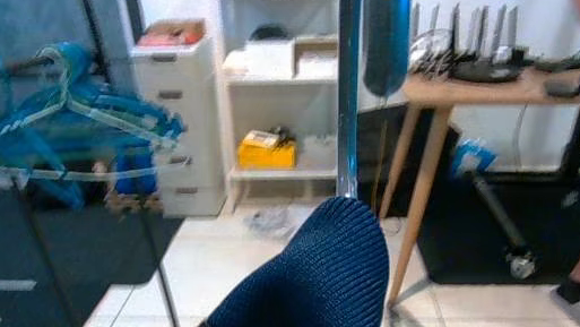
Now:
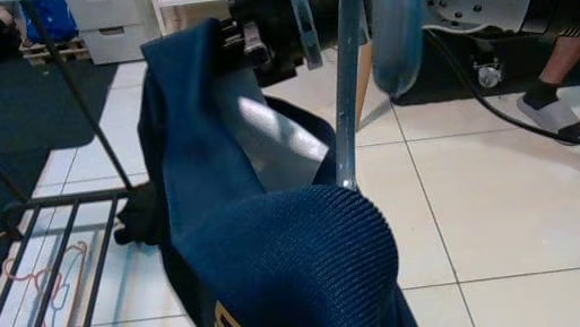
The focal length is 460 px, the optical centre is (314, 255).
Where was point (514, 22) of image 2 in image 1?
moved
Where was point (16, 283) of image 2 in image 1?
out of view
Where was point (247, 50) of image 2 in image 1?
hidden
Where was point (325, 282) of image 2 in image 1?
on the gripper
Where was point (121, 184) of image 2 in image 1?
out of view
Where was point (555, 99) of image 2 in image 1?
out of view
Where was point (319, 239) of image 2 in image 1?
on the gripper
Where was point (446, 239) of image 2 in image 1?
out of view
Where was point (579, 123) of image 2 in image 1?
out of view
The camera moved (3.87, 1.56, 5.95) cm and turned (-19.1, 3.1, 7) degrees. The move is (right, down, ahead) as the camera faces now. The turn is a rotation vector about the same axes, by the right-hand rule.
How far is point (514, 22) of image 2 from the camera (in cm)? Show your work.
Same point in image 1: it moved, so can't triangulate
Depth by eye: about 28.4 cm
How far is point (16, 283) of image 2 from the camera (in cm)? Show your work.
Same point in image 1: out of view, so can't triangulate
Depth by eye: about 117.5 cm
